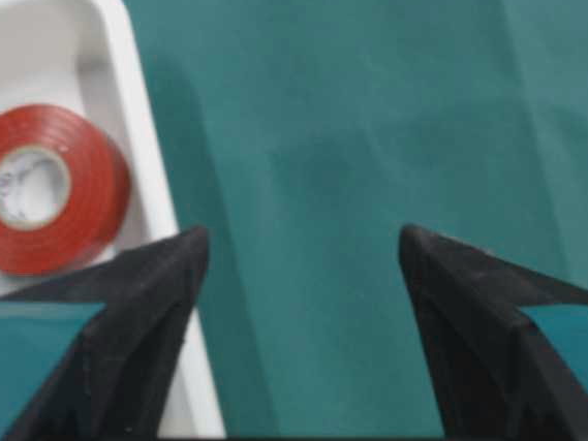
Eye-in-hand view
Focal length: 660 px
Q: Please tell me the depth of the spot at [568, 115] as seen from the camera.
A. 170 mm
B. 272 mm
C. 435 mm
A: B. 272 mm
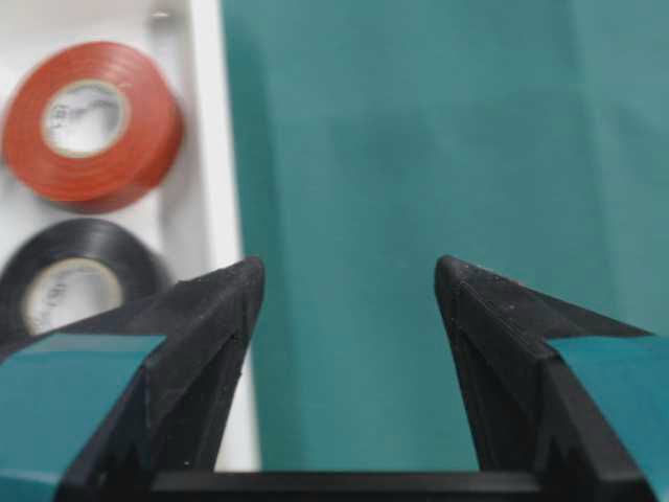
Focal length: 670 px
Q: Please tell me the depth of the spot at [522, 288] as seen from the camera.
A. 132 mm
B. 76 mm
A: A. 132 mm
